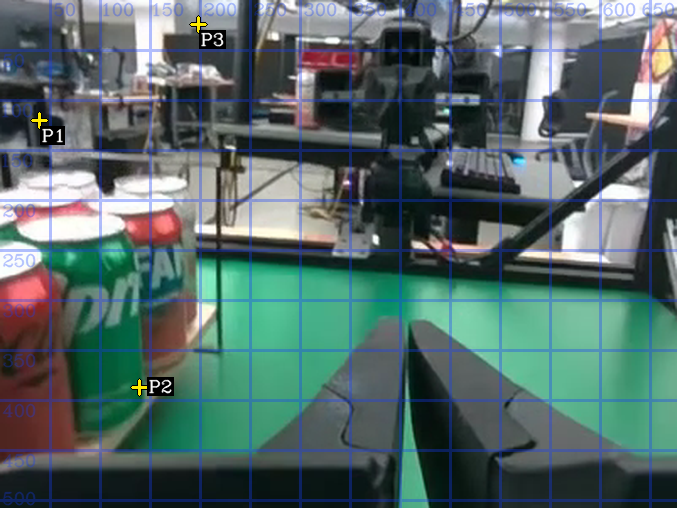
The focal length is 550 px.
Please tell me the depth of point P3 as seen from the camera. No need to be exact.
209 inches
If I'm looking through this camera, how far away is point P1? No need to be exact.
157 inches
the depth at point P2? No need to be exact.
13 inches
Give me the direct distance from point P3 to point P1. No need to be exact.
79 inches
